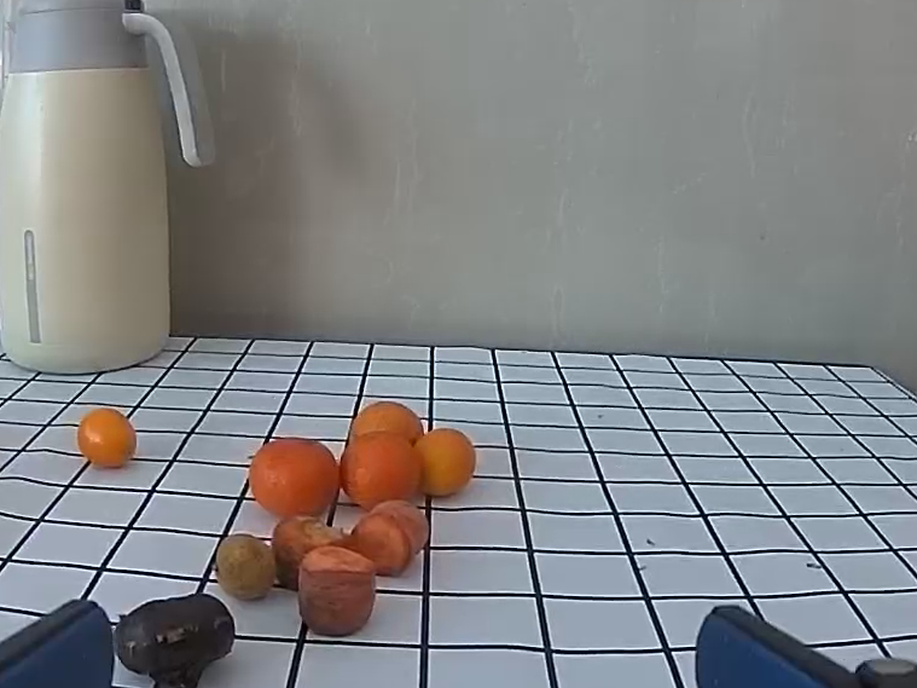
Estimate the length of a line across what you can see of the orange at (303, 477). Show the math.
Actual size: about 4.2 cm
Edge pixels: (249, 477), (337, 477)
Apparent size = 337 - 249 = 88 px
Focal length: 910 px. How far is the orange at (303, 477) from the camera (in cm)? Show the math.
Distance from the camera = focal length * actual size / apparent size = 910 * 4.2 / 88 = 43.4 cm
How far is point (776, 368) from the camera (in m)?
0.70
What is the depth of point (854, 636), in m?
0.34
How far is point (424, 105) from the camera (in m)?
0.69
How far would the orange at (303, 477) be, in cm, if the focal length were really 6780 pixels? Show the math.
Distance from the camera = focal length * actual size / apparent size = 6780 * 4.2 / 88 = 323.6 cm
